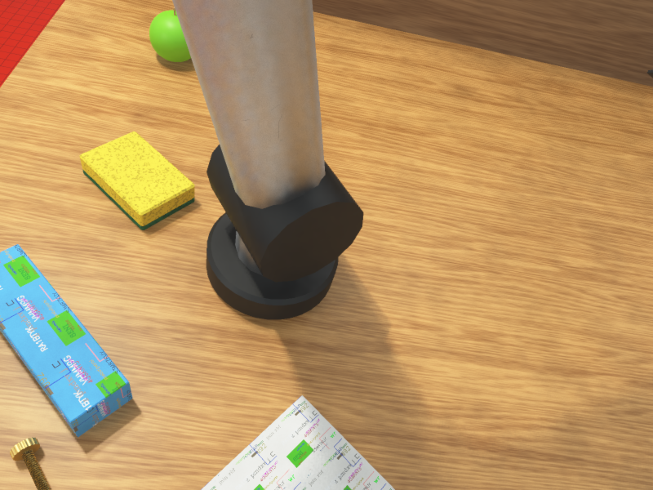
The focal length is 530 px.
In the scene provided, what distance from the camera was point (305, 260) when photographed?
463mm

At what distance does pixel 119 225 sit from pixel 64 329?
0.146 meters

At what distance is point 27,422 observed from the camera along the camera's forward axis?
1.364ft

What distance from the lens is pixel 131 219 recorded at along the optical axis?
1.806 feet

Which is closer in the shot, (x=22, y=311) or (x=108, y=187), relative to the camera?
(x=22, y=311)

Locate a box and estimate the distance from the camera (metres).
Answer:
[57, 345], 0.422 metres

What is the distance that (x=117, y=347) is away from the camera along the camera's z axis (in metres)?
0.467

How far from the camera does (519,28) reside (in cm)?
89.7

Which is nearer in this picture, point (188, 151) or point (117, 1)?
point (188, 151)

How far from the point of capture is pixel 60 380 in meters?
0.407

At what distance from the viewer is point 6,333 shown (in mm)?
420

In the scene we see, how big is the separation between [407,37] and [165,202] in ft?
1.857

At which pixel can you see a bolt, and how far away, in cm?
(30, 461), 38.8 cm

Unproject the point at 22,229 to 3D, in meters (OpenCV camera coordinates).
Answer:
(-0.302, -0.016, 0.522)

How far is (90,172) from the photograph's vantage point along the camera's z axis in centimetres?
56.4

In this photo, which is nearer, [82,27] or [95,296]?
[95,296]

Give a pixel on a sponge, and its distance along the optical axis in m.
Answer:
[138, 180], 0.555 m

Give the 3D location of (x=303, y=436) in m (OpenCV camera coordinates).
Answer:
(-0.020, 0.164, 0.452)

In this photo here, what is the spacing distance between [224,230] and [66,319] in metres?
0.164
